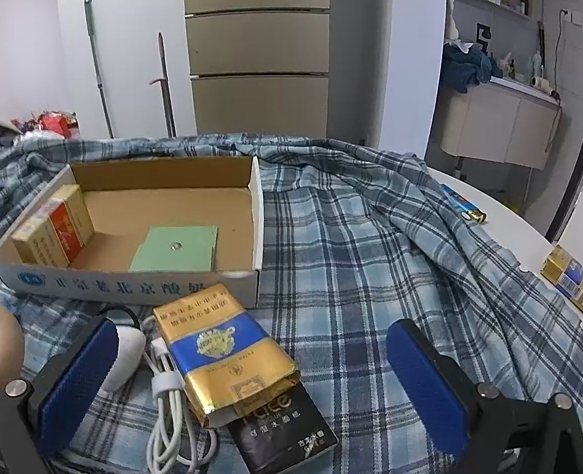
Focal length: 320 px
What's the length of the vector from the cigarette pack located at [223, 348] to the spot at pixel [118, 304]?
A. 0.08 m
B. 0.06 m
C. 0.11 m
C.

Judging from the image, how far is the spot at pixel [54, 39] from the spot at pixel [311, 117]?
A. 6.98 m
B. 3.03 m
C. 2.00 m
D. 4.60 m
B.

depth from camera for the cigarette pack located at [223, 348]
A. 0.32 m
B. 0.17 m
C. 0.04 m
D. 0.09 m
B.

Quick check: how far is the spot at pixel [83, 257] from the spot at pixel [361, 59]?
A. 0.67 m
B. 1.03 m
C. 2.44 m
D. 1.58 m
D.

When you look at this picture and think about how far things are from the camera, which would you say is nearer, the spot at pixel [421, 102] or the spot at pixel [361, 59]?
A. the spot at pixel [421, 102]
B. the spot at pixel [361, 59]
A.

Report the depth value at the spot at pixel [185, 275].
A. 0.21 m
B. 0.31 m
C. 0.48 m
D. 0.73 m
A.

